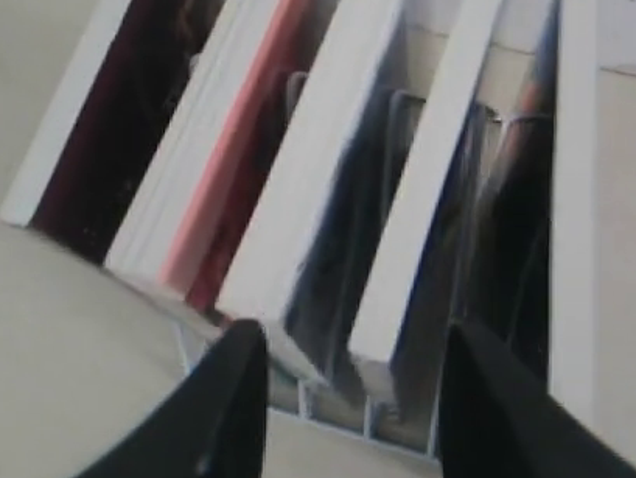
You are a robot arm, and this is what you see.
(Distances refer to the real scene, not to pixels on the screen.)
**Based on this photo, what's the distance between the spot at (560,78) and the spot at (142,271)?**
Roughly 12.6 centimetres

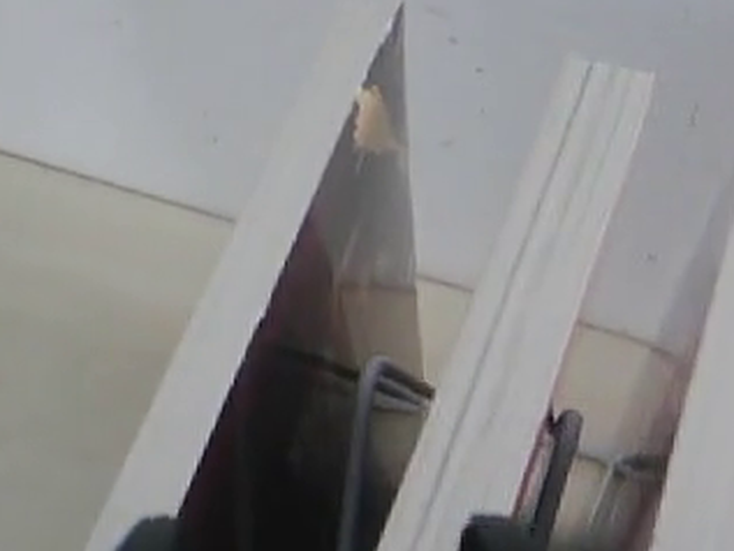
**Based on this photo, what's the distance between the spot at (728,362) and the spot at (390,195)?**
Roughly 9.6 centimetres

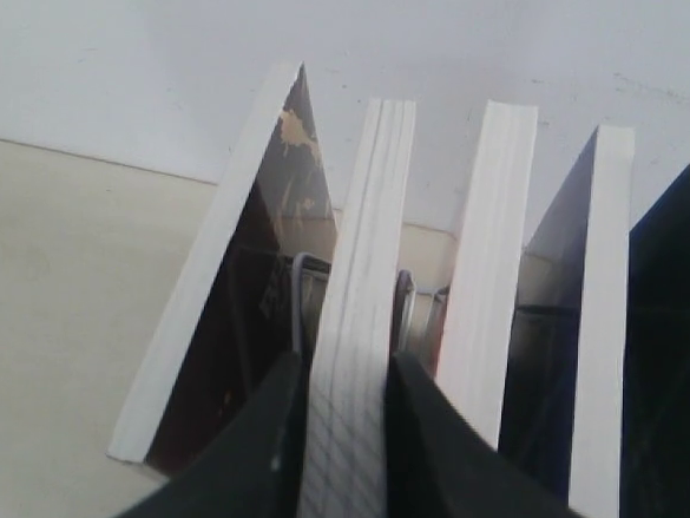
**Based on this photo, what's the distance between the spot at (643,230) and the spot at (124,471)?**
Roughly 30.1 centimetres

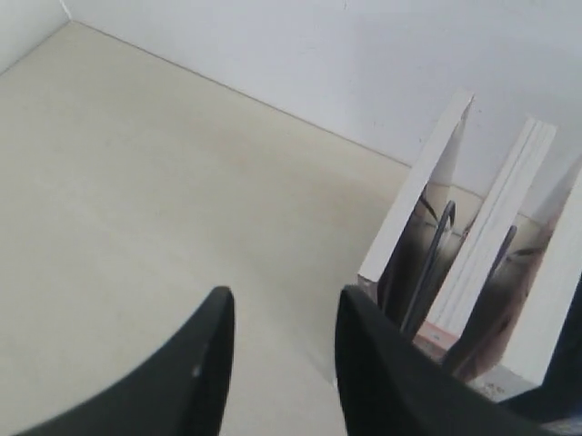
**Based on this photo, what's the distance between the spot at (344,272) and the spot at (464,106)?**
Roughly 21.8 centimetres

